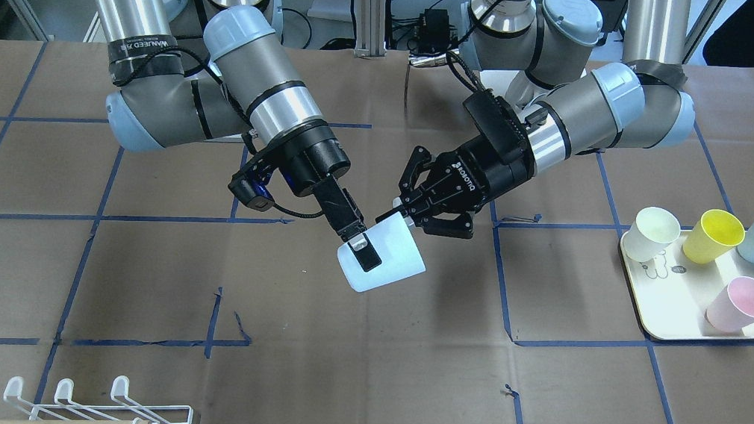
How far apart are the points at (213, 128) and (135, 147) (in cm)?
10.0
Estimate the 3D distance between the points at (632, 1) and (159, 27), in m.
0.595
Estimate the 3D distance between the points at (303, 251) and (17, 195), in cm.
54.6
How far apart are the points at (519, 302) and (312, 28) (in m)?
1.862
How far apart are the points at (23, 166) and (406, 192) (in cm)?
83.4
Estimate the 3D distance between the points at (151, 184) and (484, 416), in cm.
74.4
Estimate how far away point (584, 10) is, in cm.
93.8
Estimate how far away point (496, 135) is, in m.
0.527
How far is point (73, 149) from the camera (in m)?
1.029
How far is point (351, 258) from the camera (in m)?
0.575
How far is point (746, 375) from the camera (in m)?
0.863
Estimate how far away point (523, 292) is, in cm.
91.2
